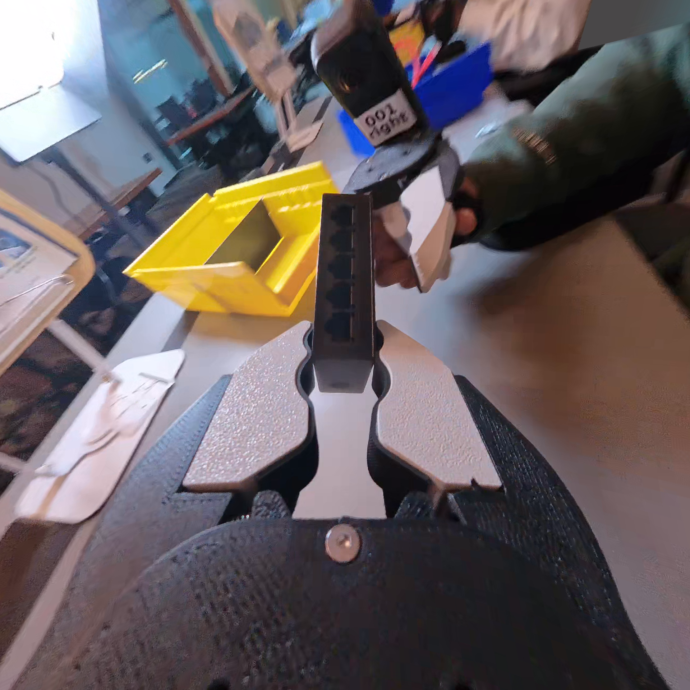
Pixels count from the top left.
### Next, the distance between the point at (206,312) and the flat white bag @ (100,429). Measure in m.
0.220 m

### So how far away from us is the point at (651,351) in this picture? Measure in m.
I'd say 0.208 m.

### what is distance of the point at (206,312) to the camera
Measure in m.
I'd say 0.493 m.

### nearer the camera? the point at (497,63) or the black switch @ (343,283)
It's the black switch @ (343,283).

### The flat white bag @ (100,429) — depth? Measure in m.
The flat white bag @ (100,429) sits about 0.383 m away.

